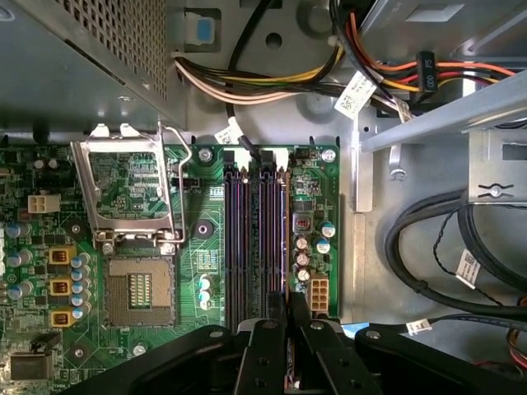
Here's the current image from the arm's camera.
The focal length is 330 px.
The arm sets a ruler down so it separates the open processor socket at (139, 287) from the ram at (282, 236). Which side of the ruler is the ram at (282, 236) on in the image, right or left? right
A tool is carried from the ram at (282, 236) straight over to the open processor socket at (139, 287). Does it head left or right in the picture? left
